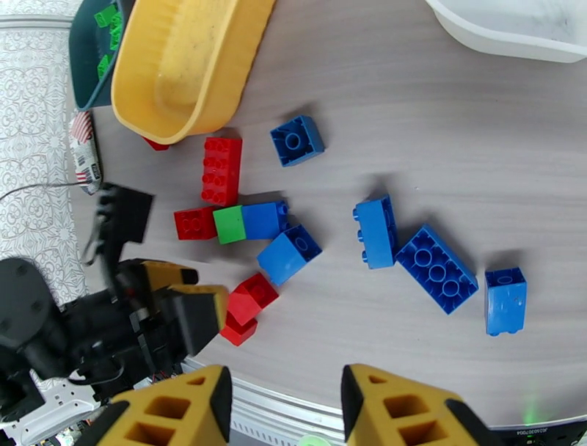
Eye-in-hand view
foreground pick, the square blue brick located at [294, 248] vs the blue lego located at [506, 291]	the blue lego
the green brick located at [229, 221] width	1.0 in
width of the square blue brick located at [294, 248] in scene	1.3 in
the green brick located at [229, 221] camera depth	11.2 in
